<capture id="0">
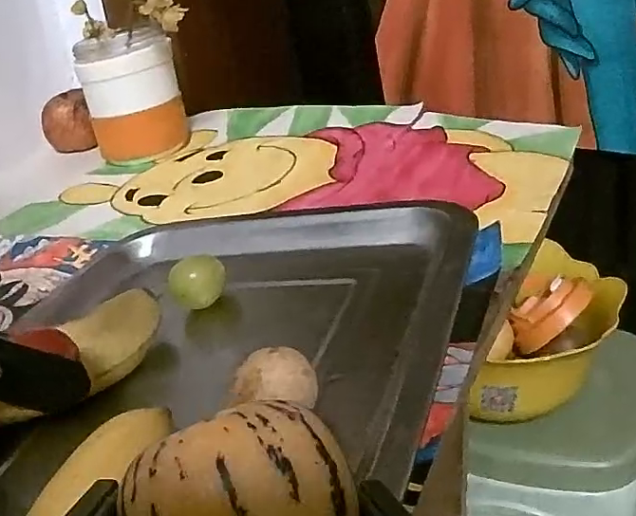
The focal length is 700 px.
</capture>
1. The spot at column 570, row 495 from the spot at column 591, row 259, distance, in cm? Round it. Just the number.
30
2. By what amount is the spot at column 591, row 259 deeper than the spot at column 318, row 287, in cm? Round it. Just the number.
46
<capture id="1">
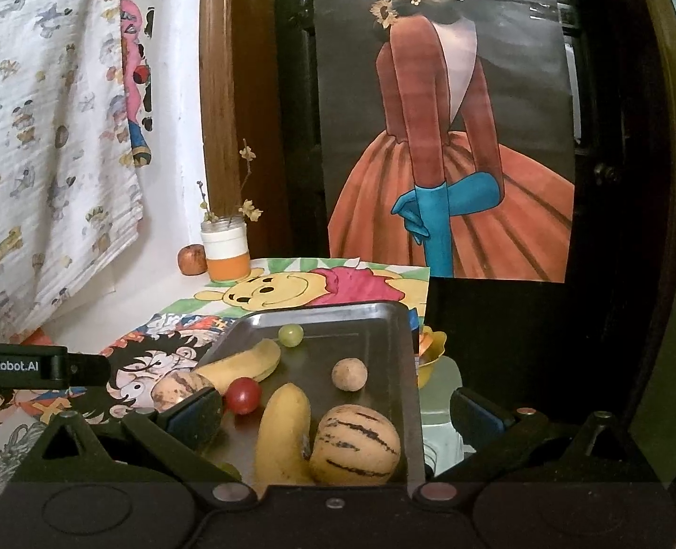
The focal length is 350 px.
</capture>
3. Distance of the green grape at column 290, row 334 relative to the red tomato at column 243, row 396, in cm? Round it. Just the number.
11
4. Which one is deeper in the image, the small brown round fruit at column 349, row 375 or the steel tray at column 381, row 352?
steel tray
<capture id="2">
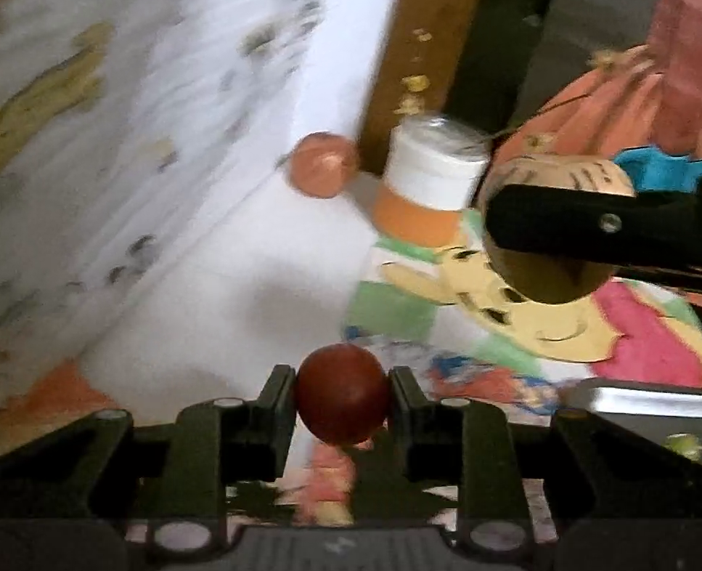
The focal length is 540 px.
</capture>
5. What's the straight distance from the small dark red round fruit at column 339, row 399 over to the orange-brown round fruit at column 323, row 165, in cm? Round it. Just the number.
37
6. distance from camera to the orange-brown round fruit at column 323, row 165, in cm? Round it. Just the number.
48
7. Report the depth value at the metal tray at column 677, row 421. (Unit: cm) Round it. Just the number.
34
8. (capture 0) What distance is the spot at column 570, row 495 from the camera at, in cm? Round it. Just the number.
57
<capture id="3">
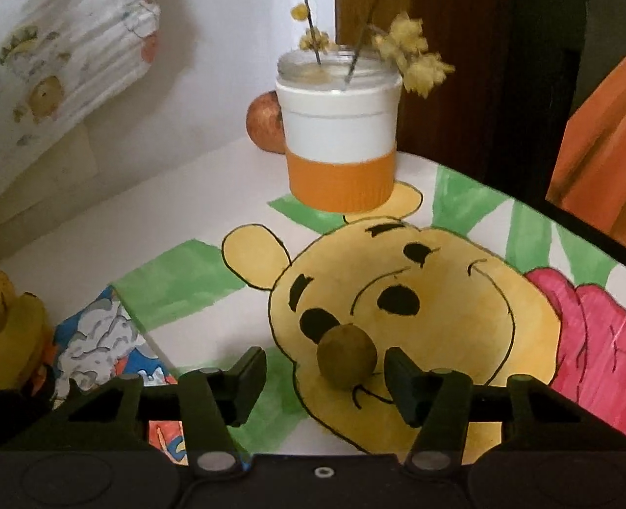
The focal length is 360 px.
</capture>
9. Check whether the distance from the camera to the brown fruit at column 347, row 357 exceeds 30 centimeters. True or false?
false
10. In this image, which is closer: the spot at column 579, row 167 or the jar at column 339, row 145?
jar at column 339, row 145
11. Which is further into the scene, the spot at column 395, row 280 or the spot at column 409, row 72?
spot at column 395, row 280
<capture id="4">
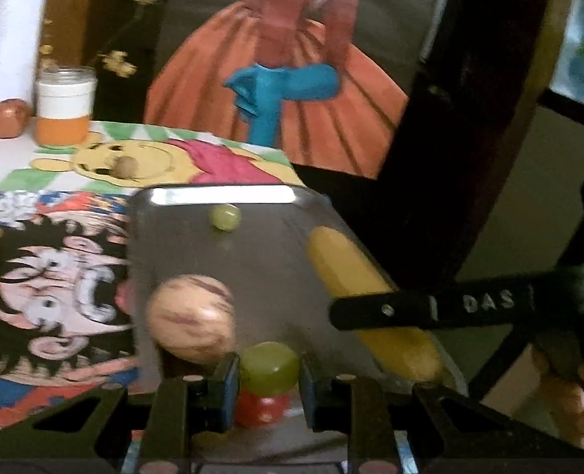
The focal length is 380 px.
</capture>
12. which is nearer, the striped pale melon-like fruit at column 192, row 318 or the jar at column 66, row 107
striped pale melon-like fruit
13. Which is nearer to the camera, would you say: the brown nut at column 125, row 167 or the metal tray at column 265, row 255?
metal tray
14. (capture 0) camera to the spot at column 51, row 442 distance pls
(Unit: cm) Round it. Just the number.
25
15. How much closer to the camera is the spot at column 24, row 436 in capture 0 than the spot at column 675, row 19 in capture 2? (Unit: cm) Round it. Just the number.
34
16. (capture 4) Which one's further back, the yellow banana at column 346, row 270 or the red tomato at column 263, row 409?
yellow banana
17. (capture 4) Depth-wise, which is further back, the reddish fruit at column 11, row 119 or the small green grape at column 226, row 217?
reddish fruit
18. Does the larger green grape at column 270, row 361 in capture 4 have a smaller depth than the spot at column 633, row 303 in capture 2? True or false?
true
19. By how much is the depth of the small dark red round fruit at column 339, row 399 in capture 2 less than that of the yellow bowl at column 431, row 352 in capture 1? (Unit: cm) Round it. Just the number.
53
